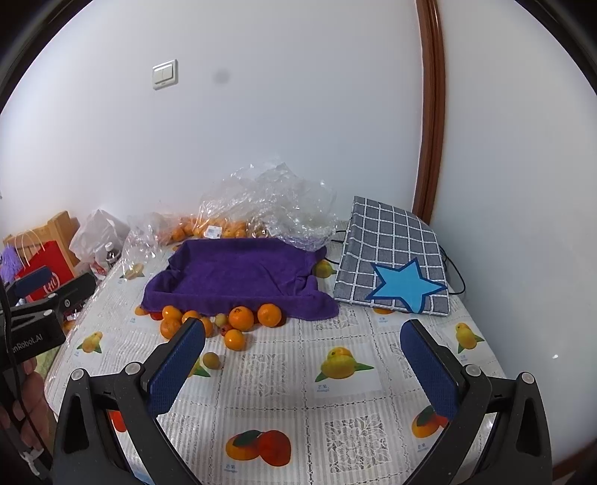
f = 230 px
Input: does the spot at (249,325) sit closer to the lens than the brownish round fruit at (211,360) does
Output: no
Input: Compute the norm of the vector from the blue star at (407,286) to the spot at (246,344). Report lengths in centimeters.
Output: about 32.3 cm
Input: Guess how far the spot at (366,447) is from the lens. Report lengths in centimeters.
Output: about 20.3 cm
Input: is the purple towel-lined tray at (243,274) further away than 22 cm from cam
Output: yes
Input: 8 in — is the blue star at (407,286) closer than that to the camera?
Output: no
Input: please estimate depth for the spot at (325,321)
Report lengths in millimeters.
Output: about 391 mm
